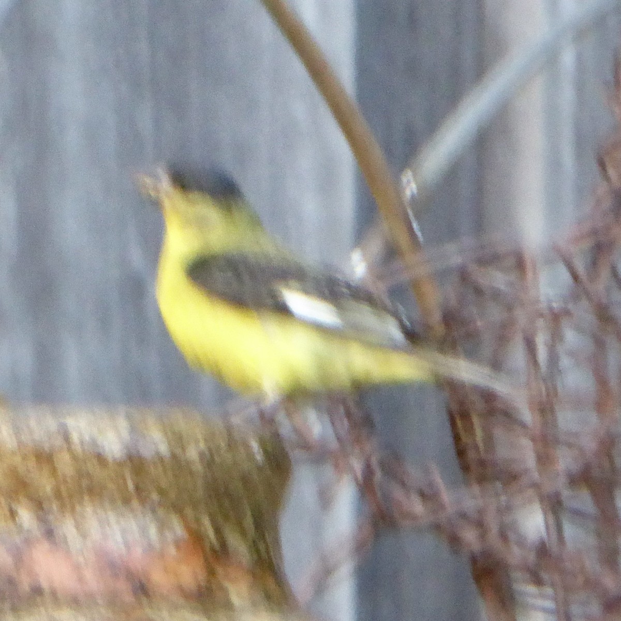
In terms of distance from the camera, by what margin does the surface at (x=255, y=387) exceed the surface at (x=233, y=461)? Report lengths in cm. Just the number.
11.9
How far does the camera sit from the lesser goldfinch @ (x=273, y=303)? Report lengths in cm. Just the number.
36.0
Tell me how far it is between the surface at (x=206, y=40) and the lesser goldfinch @ (x=273, y=303). Report lengths in cm. Just the number.
11.5
The surface at (x=247, y=57) is how far from the camera? Report lengths in cm. Just the number.
43.8
Depth of the surface at (x=206, y=40) from the viewer? Report lengths in cm. Just the number.
43.9
